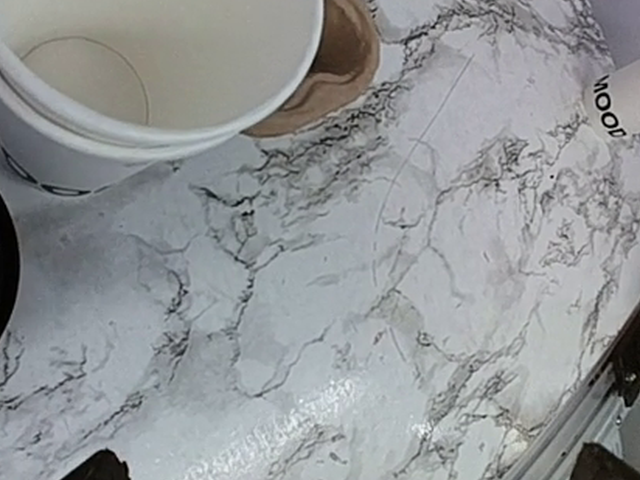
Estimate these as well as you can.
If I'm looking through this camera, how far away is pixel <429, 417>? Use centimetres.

About 29.8 centimetres.

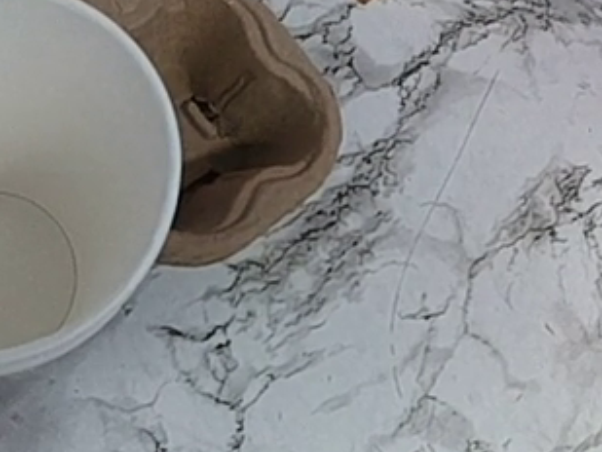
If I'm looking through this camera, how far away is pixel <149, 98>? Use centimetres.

About 14.8 centimetres.

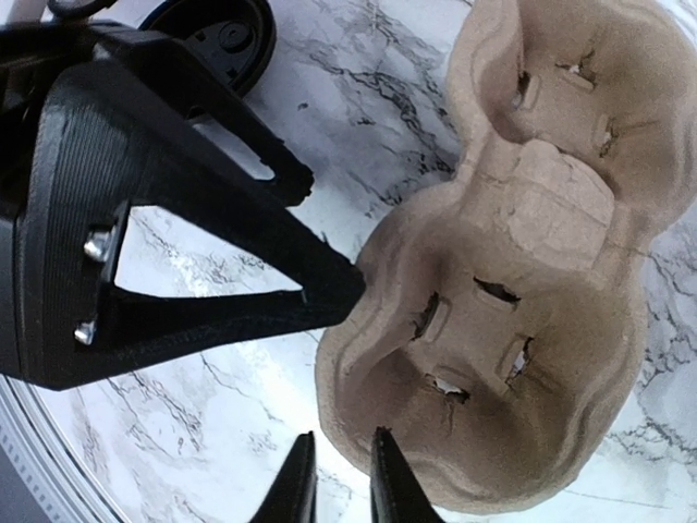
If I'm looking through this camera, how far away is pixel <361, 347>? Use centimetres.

About 11.4 centimetres.

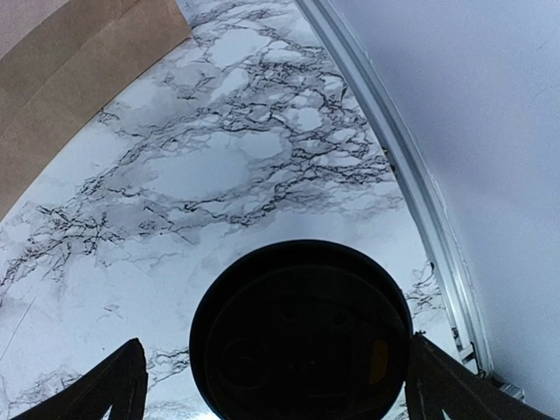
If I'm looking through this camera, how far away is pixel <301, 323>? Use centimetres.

About 10.4 centimetres.

